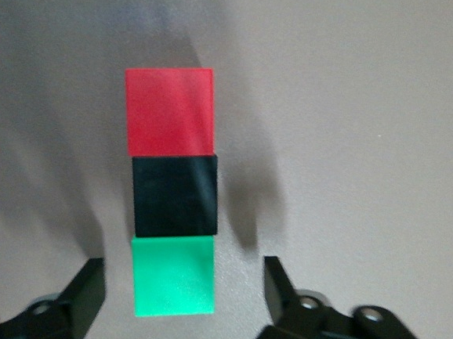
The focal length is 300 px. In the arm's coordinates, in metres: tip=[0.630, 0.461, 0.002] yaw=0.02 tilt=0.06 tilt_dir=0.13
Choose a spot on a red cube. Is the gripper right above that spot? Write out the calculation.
Red cube: at (170, 111)
Going straight down, the gripper lands at: (184, 264)
Error right in the picture ≈ -0.004 m
Error up in the picture ≈ 0.081 m
Picture right, in the arm's axes = (cos(yaw), sin(yaw)) = (cos(0.02), sin(0.02)) = (1.000, 0.020)
Picture up, in the arm's axes = (-sin(yaw), cos(yaw)) = (-0.020, 1.000)
Move = error right * picture right + error up * picture up = -0.004 * (1.000, 0.020) + 0.081 * (-0.020, 1.000) = (-0.006, 0.081) m
Target = tip + move = (0.630, 0.461) + (-0.006, 0.081) = (0.624, 0.542) m
Length of the move = sqrt((-0.006)^2 + 0.081^2) = 0.081 m
Lined up (within 0.02 m)? 0.081 >= 0.02, so no
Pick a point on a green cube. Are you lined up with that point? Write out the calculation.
Green cube: at (175, 276)
Going straight down, the gripper lands at: (184, 264)
Error right in the picture ≈ -0.004 m
Error up in the picture ≈ 0.009 m, ignoring height (the point only appears below the landing spot because of the viewpoint)
Picture right, in the arm's axes = (cos(yaw), sin(yaw)) = (cos(0.02), sin(0.02)) = (1.000, 0.020)
Picture up, in the arm's axes = (-sin(yaw), cos(yaw)) = (-0.020, 1.000)
Move = error right * picture right + error up * picture up = -0.004 * (1.000, 0.020) + 0.009 * (-0.020, 1.000) = (-0.004, 0.009) m
Target = tip + move = (0.630, 0.461) + (-0.004, 0.009) = (0.626, 0.470) m
Length of the move = sqrt((-0.004)^2 + 0.009^2) = 0.010 m
Lined up (within 0.02 m)? 0.010 < 0.02, so yes
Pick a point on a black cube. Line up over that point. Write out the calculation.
Black cube: at (175, 196)
Going straight down, the gripper lands at: (184, 264)
Error right in the picture ≈ -0.003 m
Error up in the picture ≈ 0.045 m
Picture right, in the arm's axes = (cos(yaw), sin(yaw)) = (cos(0.02), sin(0.02)) = (1.000, 0.020)
Picture up, in the arm's axes = (-sin(yaw), cos(yaw)) = (-0.020, 1.000)
Move = error right * picture right + error up * picture up = -0.003 * (1.000, 0.020) + 0.045 * (-0.020, 1.000) = (-0.004, 0.045) m
Target = tip + move = (0.630, 0.461) + (-0.004, 0.045) = (0.626, 0.506) m
Length of the move = sqrt((-0.004)^2 + 0.045^2) = 0.045 m
Lined up before moving (within 0.02 m)? 0.045 >= 0.02, so no
